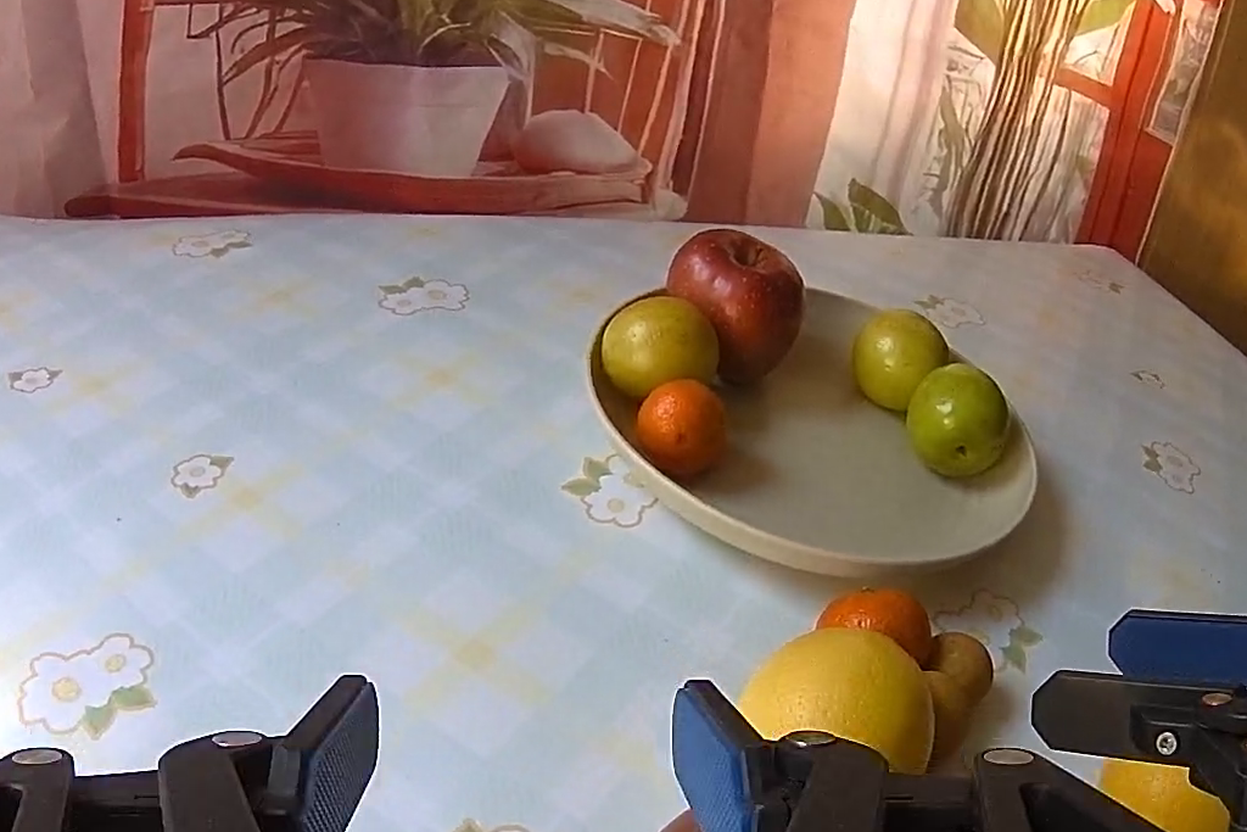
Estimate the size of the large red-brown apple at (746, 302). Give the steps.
Actual span: about 6.5 cm
Edges: (703, 231), (781, 359)
Span in the image = sqrt((781 - 703)^2 + (359 - 231)^2) = 150 px
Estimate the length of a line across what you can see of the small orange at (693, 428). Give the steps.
Actual span: about 3.4 cm
Edges: (636, 428), (726, 428)
Span in the image = 726 - 636 = 90 px
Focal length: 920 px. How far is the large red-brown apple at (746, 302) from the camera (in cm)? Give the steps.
Distance from the camera = focal length * actual span / span in the image = 920 * 6.5 / 150 = 39.9 cm
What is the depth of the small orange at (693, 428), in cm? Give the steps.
Distance from the camera = focal length * actual span / span in the image = 920 * 3.4 / 90 = 34.8 cm
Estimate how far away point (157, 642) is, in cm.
27.1
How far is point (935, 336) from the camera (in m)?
0.376
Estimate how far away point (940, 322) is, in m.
0.482
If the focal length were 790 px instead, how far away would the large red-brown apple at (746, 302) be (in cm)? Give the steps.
Distance from the camera = focal length * actual span / span in the image = 790 * 6.5 / 150 = 34.2 cm
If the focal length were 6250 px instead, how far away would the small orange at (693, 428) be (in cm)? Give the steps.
Distance from the camera = focal length * actual span / span in the image = 6250 * 3.4 / 90 = 236.1 cm
